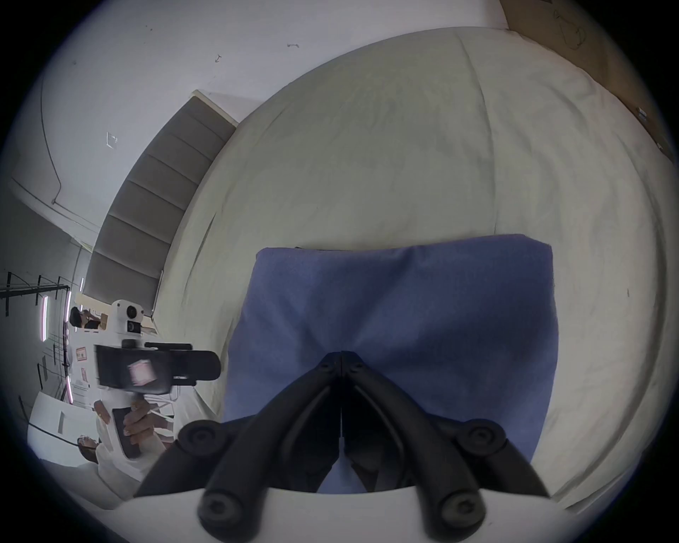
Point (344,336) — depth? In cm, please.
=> Maybe 13.6 centimeters.
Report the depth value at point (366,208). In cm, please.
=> 16.6 centimeters from the camera.
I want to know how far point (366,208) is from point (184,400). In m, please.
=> My estimate is 0.450 meters.
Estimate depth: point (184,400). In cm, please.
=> Point (184,400) sits about 25.6 centimeters away.
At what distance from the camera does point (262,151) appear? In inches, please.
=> 14.4 inches.
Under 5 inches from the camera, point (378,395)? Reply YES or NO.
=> YES
